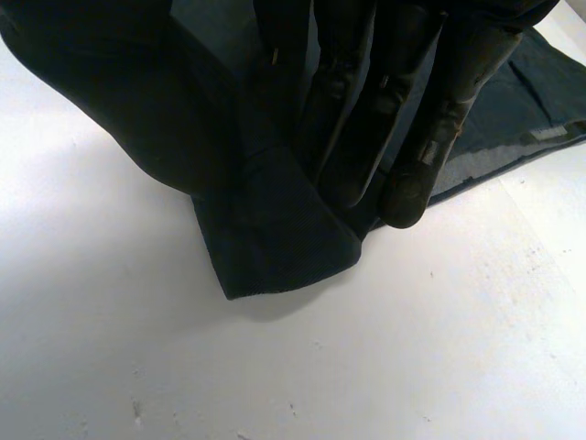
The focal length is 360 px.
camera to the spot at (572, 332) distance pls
Approx. 7.2 inches.
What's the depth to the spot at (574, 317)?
Approx. 7.4 inches.
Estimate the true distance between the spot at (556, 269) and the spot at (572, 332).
Approx. 1.4 inches.
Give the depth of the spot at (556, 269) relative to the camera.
Approx. 7.9 inches.
